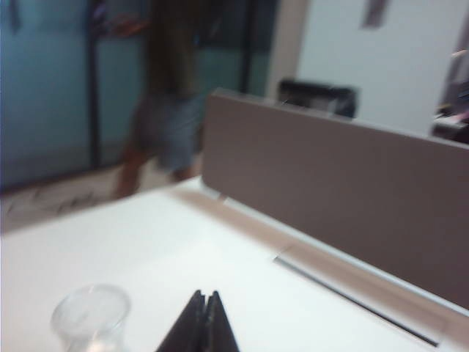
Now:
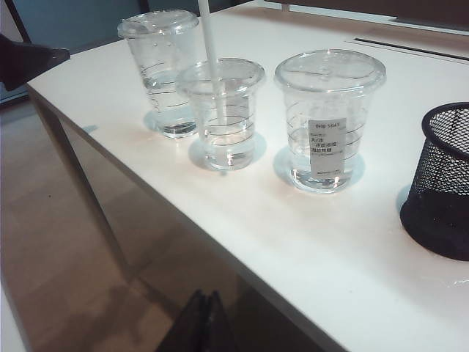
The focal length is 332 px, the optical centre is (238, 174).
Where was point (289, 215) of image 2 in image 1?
out of view
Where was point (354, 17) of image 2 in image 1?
[275, 223]
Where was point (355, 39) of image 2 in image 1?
[275, 258]
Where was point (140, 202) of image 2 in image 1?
out of view
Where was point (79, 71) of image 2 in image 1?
[2, 266]
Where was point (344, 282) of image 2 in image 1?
out of view
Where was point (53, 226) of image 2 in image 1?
out of view
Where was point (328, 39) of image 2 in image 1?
[251, 253]
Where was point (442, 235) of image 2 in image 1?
out of view
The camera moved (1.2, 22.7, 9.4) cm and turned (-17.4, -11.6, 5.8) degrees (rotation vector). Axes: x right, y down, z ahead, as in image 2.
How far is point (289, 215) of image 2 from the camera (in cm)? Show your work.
Same point in image 1: out of view, so can't triangulate
Depth ≈ 32.9 cm
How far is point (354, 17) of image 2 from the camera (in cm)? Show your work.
Same point in image 1: (275, 223)
Lens distortion: small
With the camera's turn undone = (275, 223) rotated by (17.4, 11.6, -5.8) degrees = (346, 113)
Disparity in y = 113 − 17 = 96 px
Pixels from centre = 113 − 174 = -61 px
Depth = (focal length × move down − pixels from centre × move ahead) / disparity = (332 × 22.7 − (-61) × 9.4) / 96 = (7536.4 − (-573.4)) / 96 = 8109.8 / 96 = 84.5 cm
